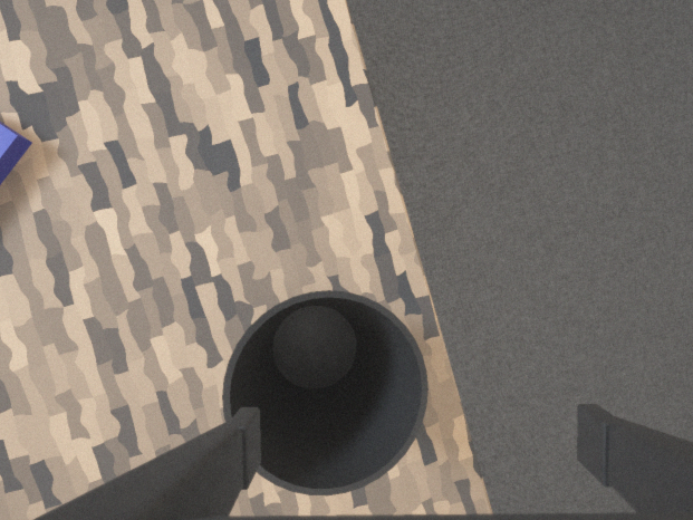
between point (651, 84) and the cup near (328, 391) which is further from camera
point (651, 84)

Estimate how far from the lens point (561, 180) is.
about 130.7 cm

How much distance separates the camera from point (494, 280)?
about 127.9 cm

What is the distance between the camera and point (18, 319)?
about 28.4 cm

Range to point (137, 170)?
about 29.4 cm

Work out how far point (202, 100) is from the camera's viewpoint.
about 29.9 cm

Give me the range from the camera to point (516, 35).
about 129.4 cm

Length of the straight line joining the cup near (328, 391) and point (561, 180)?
about 124.0 cm

